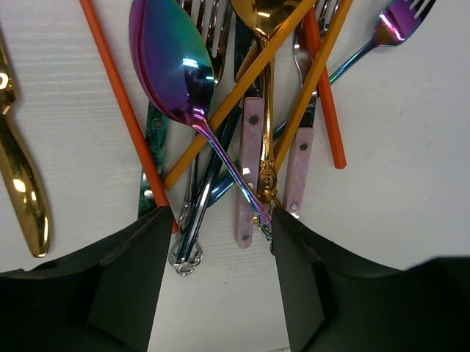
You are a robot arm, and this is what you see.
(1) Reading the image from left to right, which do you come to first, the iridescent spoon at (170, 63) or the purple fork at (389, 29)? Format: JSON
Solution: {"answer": "the iridescent spoon"}
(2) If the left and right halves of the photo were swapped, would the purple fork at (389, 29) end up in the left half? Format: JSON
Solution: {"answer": "yes"}
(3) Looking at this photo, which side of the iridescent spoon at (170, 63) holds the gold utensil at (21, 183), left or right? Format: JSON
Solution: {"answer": "left"}
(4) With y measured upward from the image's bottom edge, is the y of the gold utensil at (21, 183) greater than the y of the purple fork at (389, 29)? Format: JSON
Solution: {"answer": "no"}
